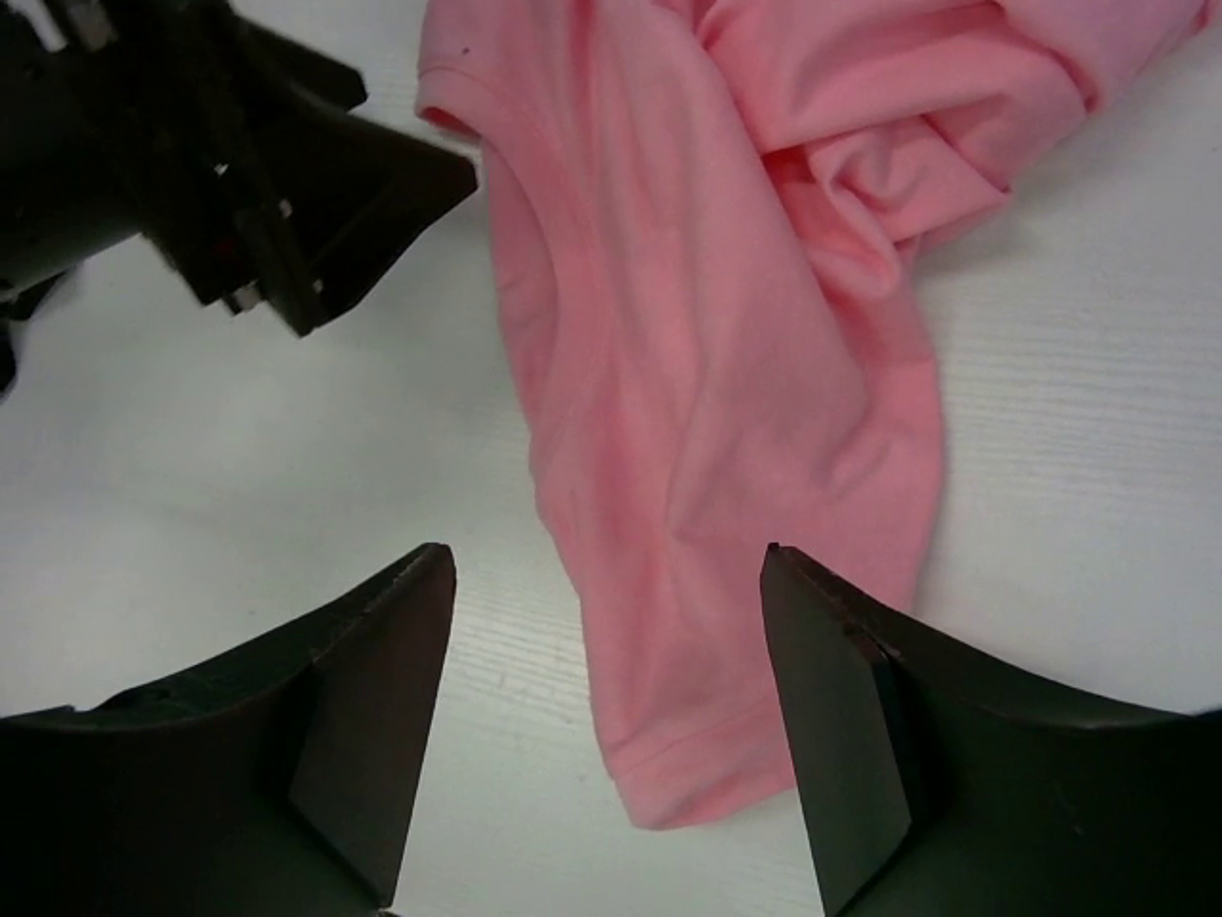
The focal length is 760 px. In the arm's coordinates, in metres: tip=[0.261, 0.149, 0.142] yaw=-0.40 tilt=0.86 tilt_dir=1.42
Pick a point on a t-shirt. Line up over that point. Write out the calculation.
T-shirt: at (726, 440)
Spot straight below the gripper: (699, 507)
Error right in the picture ≈ 0.009 m
Error up in the picture ≈ 0.022 m
Picture right, in the arm's axes = (cos(yaw), sin(yaw)) = (cos(-0.40), sin(-0.40)) = (0.921, -0.389)
Picture up, in the arm's axes = (-sin(yaw), cos(yaw)) = (0.389, 0.921)
Move = error right × picture right + error up × picture up = 0.009 × (0.921, -0.389) + 0.022 × (0.389, 0.921) = (0.017, 0.017) m
New position = tip + move = (0.261, 0.149) + (0.017, 0.017) = (0.278, 0.166) m
Length of the move = √(0.017² + 0.017²) = 0.024 m
Lined up before the move (within 0.02 m)? 0.024 ≥ 0.02, so no
